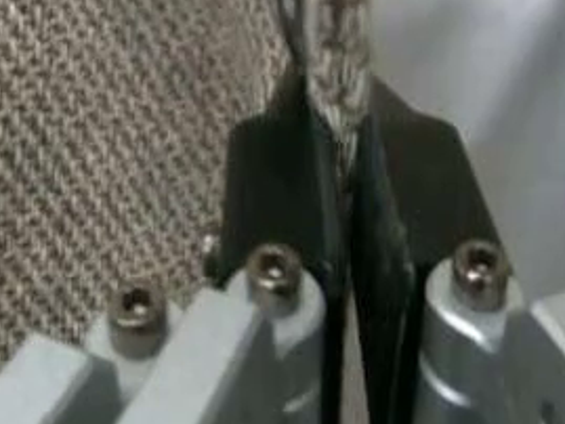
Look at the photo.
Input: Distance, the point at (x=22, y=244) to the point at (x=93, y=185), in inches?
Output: Around 0.8 in.
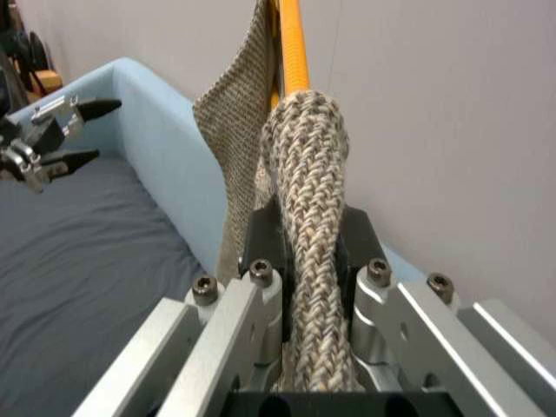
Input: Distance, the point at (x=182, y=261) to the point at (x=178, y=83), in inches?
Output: Around 21.9 in.
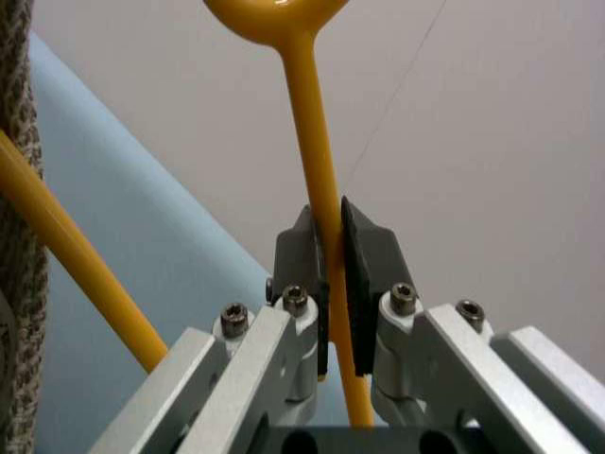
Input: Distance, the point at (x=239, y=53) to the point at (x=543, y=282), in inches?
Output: Around 28.1 in.
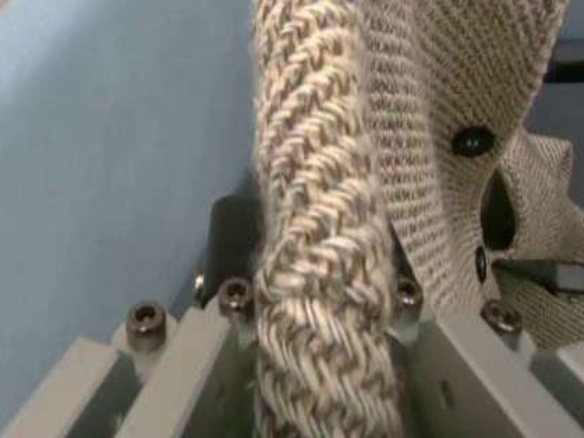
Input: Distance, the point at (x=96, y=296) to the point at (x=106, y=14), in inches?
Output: Around 10.9 in.
